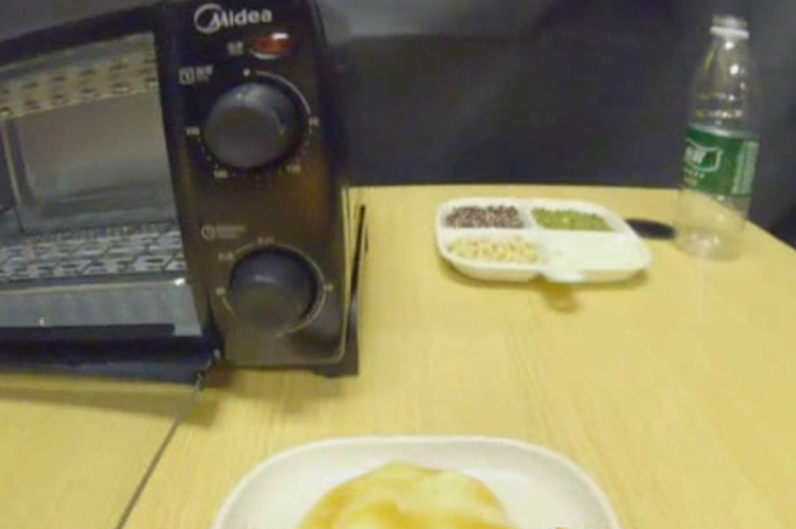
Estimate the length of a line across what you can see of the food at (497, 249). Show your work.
Actual size ≈ 6.7 cm
Edges: (446, 247), (538, 251)
Size in the image = √((538 − 446)² + (251 − 247)²) = 92 px
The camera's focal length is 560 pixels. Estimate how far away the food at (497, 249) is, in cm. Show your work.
Depth = focal length × actual size / size in the image = 560 × 6.7 / 92 = 40.8 cm
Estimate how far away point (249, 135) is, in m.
0.202
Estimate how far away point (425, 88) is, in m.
0.629
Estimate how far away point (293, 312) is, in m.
0.253
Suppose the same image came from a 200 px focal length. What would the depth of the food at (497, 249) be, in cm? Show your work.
Depth = focal length × actual size / size in the image = 200 × 6.7 / 92 = 14.6 cm
